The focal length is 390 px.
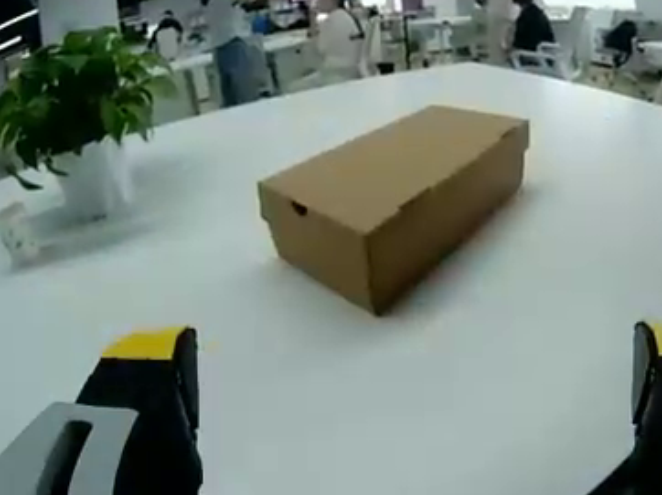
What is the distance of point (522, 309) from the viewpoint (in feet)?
0.986

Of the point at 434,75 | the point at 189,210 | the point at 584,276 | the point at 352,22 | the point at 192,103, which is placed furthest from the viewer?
the point at 192,103

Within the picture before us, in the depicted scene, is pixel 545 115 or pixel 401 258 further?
pixel 545 115

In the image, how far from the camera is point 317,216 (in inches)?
12.62

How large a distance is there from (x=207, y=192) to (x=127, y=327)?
29.9 cm

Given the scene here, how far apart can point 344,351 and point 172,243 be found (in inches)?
11.64

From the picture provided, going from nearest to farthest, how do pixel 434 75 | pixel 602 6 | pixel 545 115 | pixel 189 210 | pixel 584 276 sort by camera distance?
pixel 584 276, pixel 189 210, pixel 545 115, pixel 434 75, pixel 602 6

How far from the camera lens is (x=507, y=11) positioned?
8.902 ft

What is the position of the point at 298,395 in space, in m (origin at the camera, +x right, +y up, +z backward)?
(-0.028, -0.114, -0.281)

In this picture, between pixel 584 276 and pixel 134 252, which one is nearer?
pixel 584 276

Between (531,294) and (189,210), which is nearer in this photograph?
(531,294)

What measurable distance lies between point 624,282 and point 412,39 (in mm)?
4326

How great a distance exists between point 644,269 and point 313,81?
2.803 metres

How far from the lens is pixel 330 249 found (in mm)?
331

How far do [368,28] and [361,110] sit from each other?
223.2 centimetres

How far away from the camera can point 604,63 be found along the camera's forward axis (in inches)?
133.42

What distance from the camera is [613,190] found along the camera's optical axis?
40.4 cm

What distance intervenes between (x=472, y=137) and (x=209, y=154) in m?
0.563

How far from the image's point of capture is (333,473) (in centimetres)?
22.4

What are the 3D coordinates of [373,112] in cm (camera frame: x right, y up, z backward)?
(9.4, 30.5, -83.7)

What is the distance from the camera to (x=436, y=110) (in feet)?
1.619

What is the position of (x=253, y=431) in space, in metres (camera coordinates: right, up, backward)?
(-0.062, -0.137, -0.259)

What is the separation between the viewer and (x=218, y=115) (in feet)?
3.414
